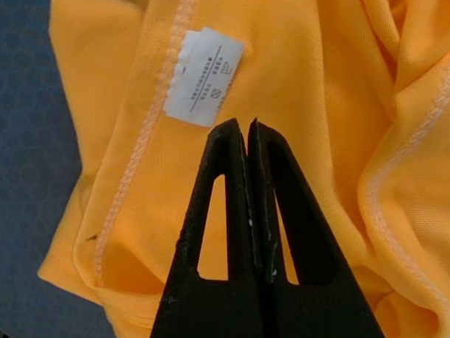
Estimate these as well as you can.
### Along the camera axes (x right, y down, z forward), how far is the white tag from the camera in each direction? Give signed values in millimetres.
(2, -31, 150)

